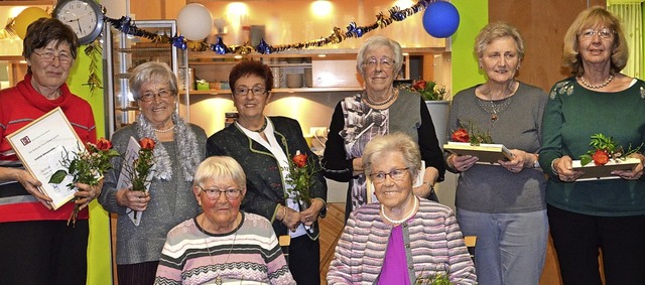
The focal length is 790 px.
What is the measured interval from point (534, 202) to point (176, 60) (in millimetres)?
4273

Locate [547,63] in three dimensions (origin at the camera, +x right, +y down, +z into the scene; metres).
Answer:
(1.62, -0.57, 5.71)

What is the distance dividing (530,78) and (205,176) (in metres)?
3.28

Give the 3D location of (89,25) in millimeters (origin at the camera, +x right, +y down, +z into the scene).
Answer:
(-1654, -829, 5625)

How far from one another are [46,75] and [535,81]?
3.60 metres

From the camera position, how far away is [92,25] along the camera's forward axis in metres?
5.62

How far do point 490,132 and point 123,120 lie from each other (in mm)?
3914

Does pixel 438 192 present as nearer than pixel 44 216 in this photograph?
No

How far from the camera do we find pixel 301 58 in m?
9.96

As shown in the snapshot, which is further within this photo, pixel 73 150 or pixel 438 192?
pixel 438 192

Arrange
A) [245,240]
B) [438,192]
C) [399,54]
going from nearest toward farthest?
[245,240] < [399,54] < [438,192]

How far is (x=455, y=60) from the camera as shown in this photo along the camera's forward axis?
591cm

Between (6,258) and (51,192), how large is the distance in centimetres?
33

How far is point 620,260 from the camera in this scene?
10.9ft

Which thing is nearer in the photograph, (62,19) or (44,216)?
(44,216)

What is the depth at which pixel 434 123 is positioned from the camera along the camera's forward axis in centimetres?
559

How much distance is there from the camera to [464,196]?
145 inches

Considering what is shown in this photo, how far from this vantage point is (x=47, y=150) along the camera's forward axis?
328cm

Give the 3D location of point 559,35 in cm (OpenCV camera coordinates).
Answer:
(171, -77, 571)

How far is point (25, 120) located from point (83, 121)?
28 cm

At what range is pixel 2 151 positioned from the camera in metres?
3.29

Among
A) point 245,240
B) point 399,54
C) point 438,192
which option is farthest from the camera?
point 438,192

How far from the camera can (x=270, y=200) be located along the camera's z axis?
11.9 feet
